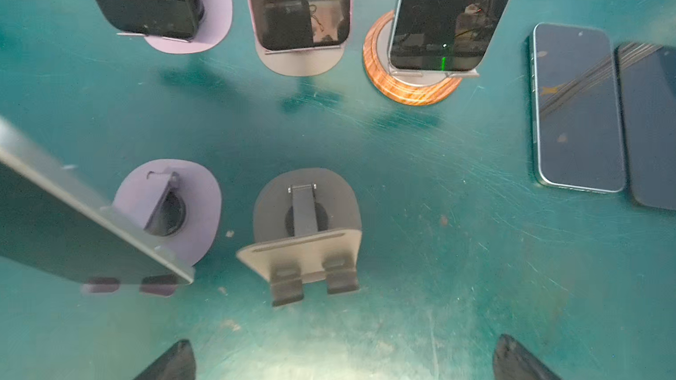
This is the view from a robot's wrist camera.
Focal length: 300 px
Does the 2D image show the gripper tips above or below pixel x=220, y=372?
In the 2D image, the gripper tips are above pixel x=220, y=372.
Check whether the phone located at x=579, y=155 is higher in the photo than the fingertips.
Yes.
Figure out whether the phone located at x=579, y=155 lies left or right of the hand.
Easy: right.
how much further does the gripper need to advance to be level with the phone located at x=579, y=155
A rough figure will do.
17 cm forward.
